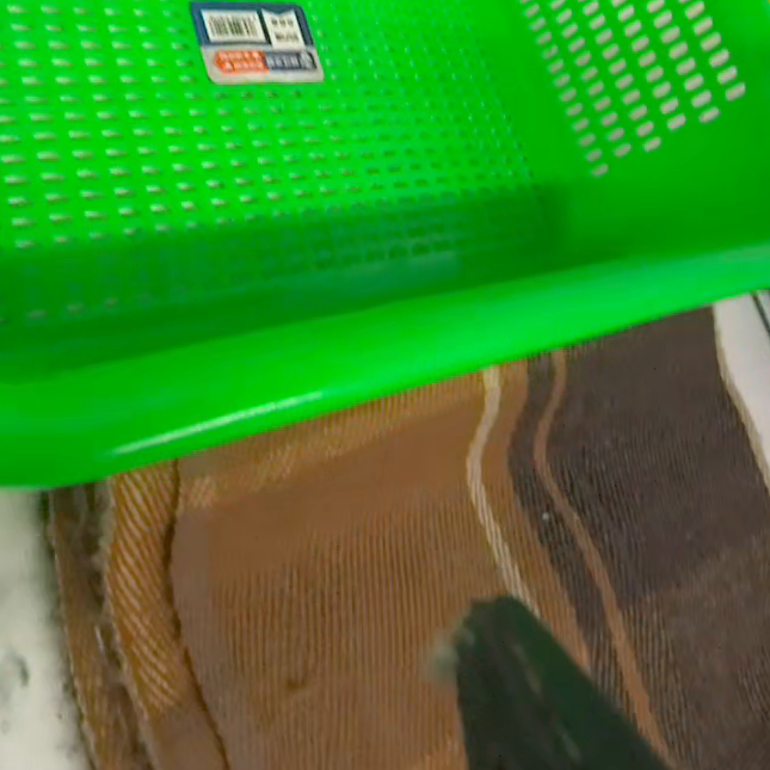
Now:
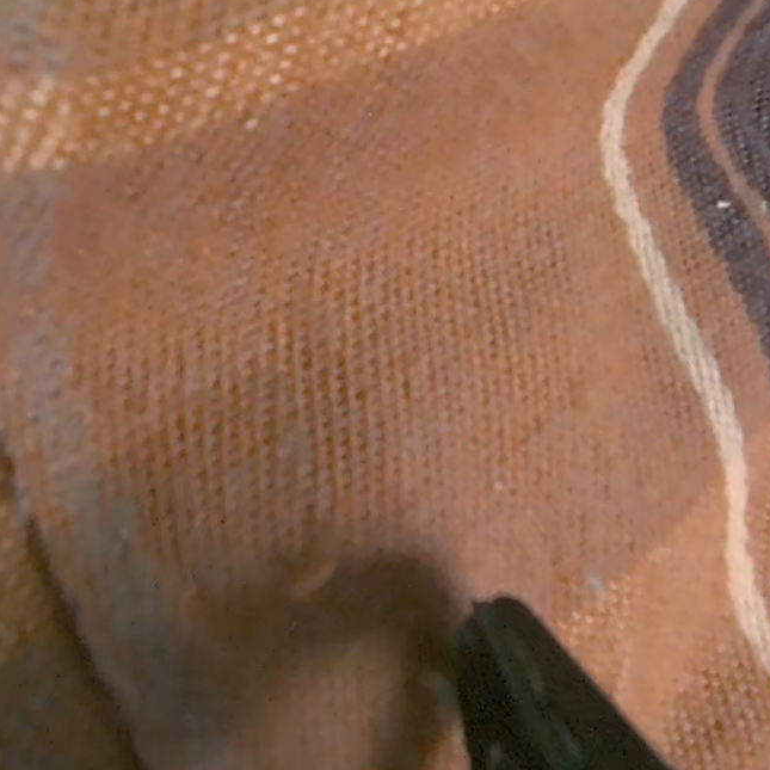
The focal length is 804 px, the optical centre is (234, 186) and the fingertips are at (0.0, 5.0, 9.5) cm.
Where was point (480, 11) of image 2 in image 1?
[376, 434]
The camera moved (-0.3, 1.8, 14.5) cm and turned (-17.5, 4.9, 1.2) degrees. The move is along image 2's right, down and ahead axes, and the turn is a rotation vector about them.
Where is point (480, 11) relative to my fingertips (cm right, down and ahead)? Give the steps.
Same point in image 1: (376, 434)
Lens distortion: small, but non-square pixels can throw off triangulation
Depth ≈ 9.8 cm
Right of the camera = (x - centre x) * depth / focal length = (480 - 234) * 9.8 / 804 = 3.0 cm
Down from the camera = (y - centre y) * depth / focal length = (11 - 186) * 9.8 / 804 = -2.1 cm
From the fingertips = (right, down, depth) - fingertips = (3.0, -2.1, 9.8) - (0.0, 5.0, 9.5) = (3.0, -7.1, 0.3) cm
Is that point where the fingertips would close? no
